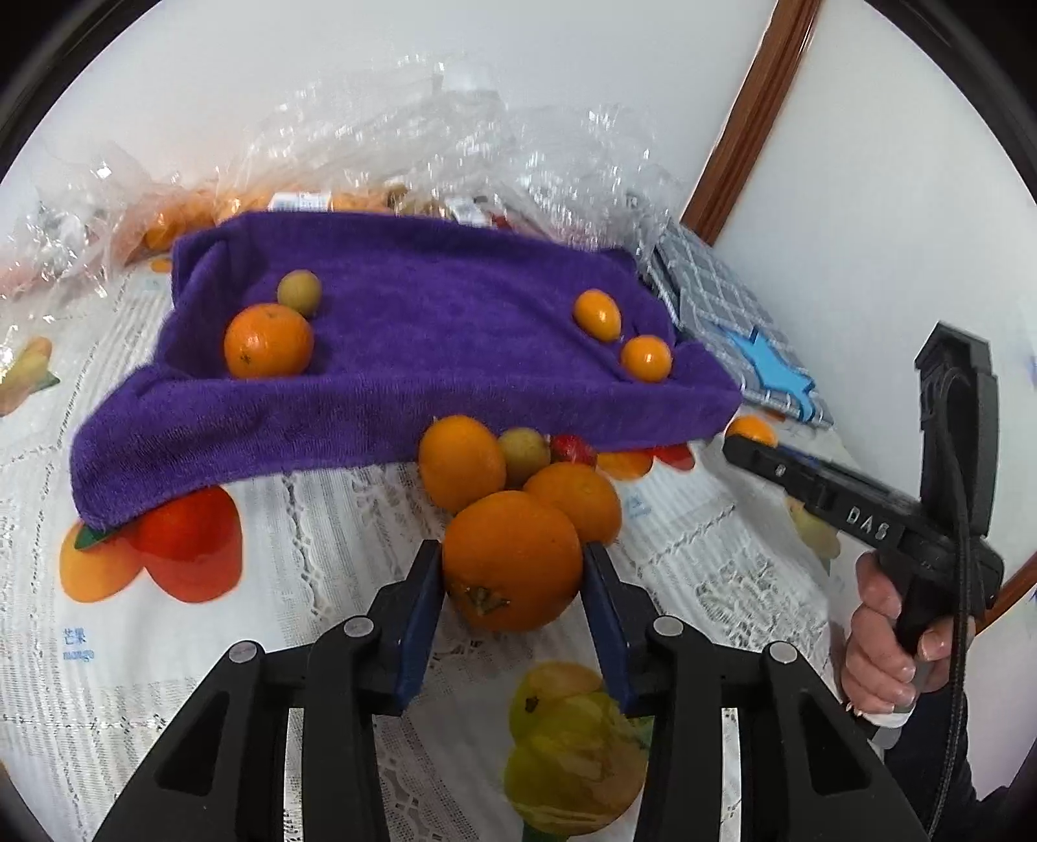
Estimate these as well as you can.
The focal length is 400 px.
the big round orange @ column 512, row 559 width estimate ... 0.039 meters
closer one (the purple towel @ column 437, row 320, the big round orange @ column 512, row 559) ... the big round orange
